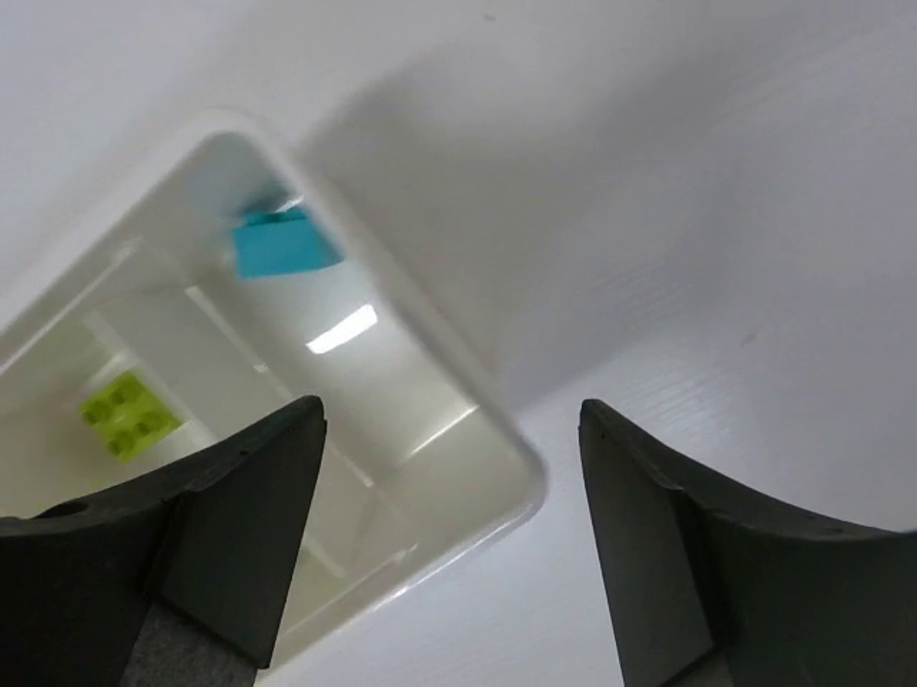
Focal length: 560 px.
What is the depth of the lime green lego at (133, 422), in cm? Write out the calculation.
Physical size ≈ 3.1 cm
Endpoints: (104, 386), (151, 444)
Size in the image = √((151 - 104)² + (444 - 386)²) = 75 px
Distance = focal length · physical size / size in the image = 560 · 3.1 / 75 = 23.1 cm
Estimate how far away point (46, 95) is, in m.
0.226
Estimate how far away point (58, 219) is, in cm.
23.8
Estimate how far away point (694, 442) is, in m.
0.257
